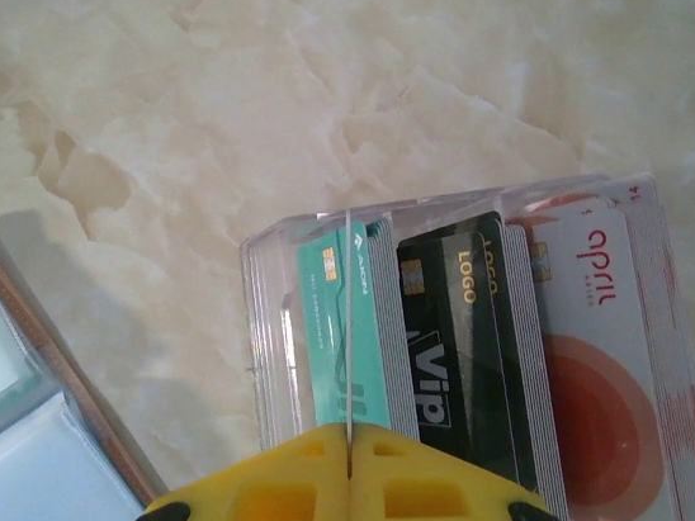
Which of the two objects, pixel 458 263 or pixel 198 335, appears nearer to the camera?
pixel 458 263

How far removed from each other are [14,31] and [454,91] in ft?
0.603

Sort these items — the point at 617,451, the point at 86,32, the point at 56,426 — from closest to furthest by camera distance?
1. the point at 617,451
2. the point at 56,426
3. the point at 86,32

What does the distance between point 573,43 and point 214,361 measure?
206 millimetres

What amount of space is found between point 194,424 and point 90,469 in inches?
1.55

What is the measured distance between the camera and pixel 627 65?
8.75 inches

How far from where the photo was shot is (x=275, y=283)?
0.195 metres

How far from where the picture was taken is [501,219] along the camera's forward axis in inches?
5.56

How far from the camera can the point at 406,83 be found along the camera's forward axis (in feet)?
0.698

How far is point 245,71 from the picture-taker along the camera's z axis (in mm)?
207

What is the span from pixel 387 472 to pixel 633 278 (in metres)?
0.089

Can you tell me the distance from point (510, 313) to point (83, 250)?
16.0cm

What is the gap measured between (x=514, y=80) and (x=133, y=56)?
0.161 m

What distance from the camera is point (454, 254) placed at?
150 millimetres

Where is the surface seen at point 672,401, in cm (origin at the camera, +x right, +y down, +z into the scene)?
(8.3, 3.6, 12.6)

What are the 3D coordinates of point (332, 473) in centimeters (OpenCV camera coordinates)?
(-0.2, 3.1, 7.1)

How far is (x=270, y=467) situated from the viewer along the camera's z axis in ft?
0.239

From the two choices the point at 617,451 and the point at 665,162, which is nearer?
the point at 617,451

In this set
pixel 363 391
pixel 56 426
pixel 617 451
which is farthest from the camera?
pixel 56 426

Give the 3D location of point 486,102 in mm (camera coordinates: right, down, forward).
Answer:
(60, -68, 215)

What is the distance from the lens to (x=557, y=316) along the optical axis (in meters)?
0.141

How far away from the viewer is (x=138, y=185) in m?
0.199

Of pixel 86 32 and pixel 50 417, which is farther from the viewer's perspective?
pixel 86 32
